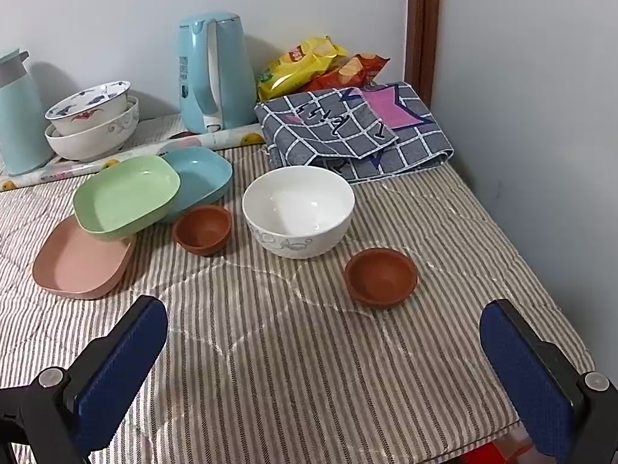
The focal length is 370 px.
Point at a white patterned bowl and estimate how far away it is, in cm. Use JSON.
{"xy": [298, 211], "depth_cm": 43.5}
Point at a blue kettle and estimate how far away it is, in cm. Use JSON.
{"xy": [219, 90], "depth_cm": 56.8}
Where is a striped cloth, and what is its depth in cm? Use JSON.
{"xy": [281, 393], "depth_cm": 28.2}
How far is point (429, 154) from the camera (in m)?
0.519
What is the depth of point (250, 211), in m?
0.391
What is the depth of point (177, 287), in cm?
37.0
